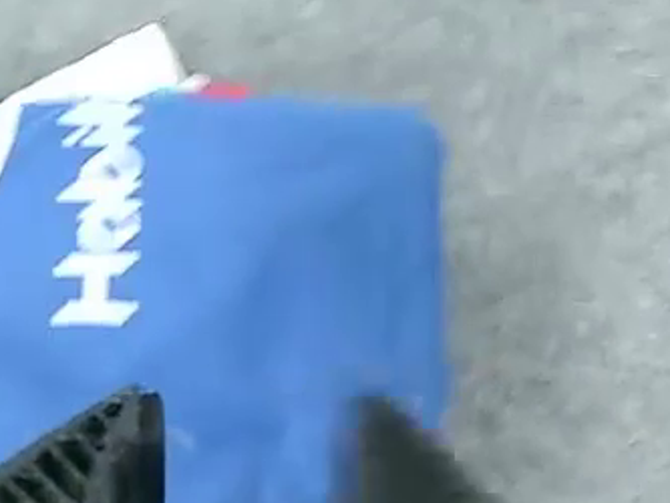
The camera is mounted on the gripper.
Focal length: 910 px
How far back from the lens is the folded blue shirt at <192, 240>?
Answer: 248 millimetres
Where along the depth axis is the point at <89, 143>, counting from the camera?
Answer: 252 millimetres
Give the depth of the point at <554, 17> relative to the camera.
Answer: 391 millimetres
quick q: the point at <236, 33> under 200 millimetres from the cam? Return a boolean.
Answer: false
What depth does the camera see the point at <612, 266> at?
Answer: 367 millimetres
